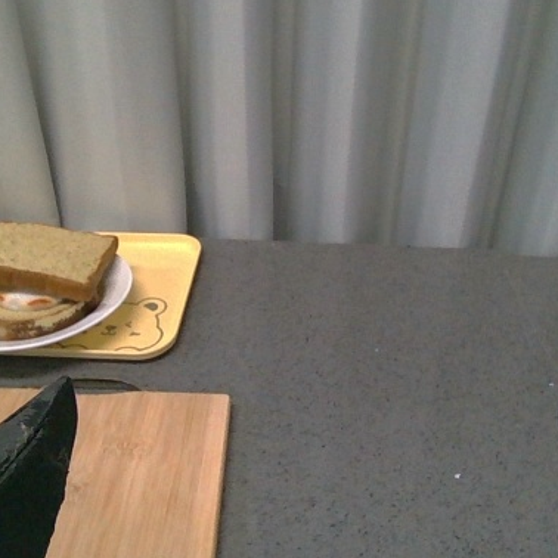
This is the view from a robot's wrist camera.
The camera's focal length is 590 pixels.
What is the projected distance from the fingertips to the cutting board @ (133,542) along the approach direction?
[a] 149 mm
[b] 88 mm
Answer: a
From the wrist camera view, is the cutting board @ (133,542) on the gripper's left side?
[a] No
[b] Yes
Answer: b
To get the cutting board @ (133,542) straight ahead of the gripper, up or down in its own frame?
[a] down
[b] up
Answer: a
